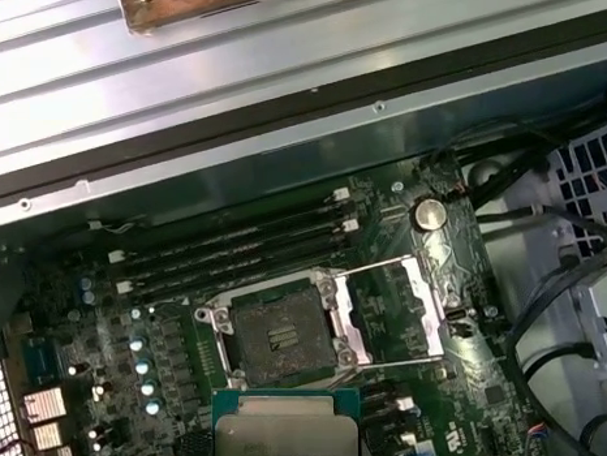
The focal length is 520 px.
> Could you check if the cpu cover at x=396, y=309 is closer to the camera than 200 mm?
nope
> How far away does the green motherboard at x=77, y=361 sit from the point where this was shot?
~319 mm
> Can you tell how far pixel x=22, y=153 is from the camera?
~353 mm
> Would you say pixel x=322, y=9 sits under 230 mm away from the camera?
nope
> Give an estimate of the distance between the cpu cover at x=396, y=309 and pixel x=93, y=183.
~217 mm
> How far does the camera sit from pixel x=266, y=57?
~375 mm
